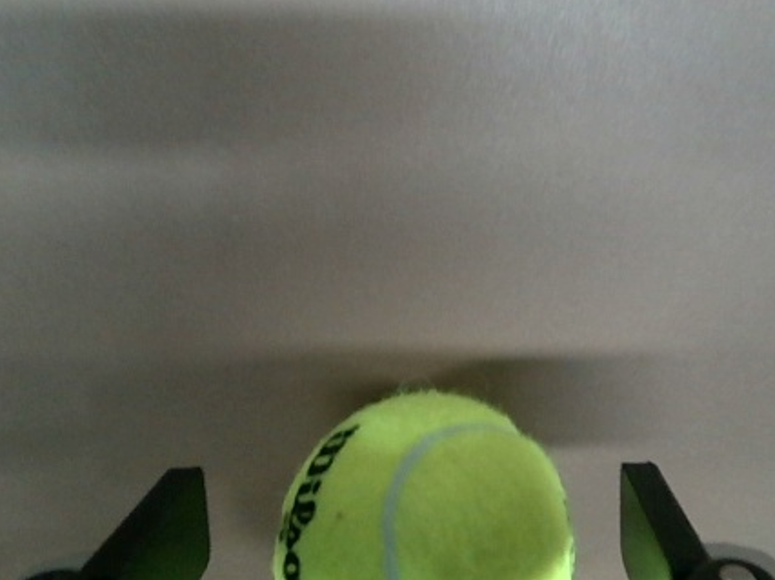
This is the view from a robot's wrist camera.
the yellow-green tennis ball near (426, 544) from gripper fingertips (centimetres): 3.3
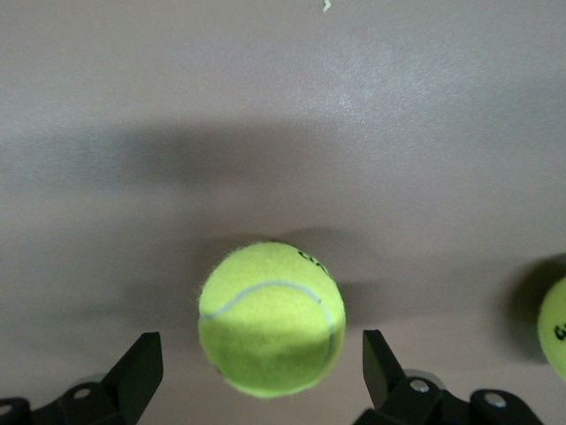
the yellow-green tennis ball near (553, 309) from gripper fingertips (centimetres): 14.0
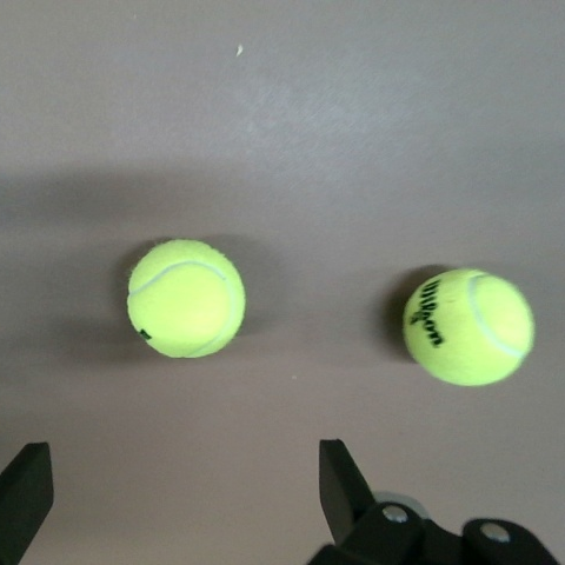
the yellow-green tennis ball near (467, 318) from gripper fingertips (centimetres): 17.3
